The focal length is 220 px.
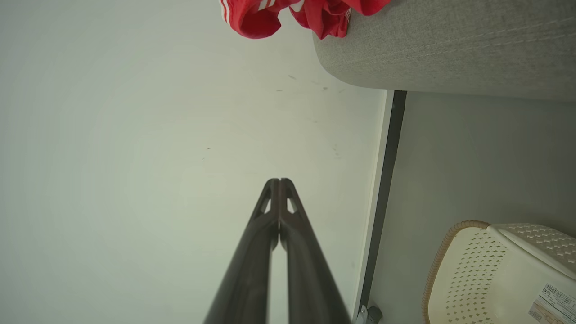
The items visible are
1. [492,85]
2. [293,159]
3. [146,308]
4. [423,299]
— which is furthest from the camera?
[146,308]

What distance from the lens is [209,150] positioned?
2.030ft

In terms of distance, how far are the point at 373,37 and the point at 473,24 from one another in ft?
0.370

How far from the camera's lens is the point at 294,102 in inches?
23.41

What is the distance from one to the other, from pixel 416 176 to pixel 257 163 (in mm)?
466

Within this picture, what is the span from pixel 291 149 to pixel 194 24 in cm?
38.6

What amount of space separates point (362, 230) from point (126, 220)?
799mm

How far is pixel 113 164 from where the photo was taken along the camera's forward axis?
23.37 inches

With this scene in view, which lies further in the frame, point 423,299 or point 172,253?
point 172,253

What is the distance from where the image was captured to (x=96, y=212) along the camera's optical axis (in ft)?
2.100

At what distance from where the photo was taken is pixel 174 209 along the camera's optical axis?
2.232ft

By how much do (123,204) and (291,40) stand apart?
66.6cm

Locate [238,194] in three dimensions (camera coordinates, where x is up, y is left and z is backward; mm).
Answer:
(-46, 157, -690)

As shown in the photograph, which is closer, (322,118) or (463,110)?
(463,110)

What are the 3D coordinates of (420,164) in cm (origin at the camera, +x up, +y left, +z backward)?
(4.4, -37.3, -60.4)

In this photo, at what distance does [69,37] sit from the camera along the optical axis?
0.457 metres

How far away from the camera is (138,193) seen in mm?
640

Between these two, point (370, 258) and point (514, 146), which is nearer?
point (514, 146)

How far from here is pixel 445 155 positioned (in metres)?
0.521

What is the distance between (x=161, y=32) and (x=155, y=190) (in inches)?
16.37

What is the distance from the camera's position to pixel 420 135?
590 mm

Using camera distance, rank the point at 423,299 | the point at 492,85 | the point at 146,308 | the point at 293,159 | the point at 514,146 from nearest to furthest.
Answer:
the point at 492,85 < the point at 514,146 < the point at 423,299 < the point at 293,159 < the point at 146,308

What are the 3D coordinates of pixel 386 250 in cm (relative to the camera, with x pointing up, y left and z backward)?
(-25.7, -36.1, -79.0)
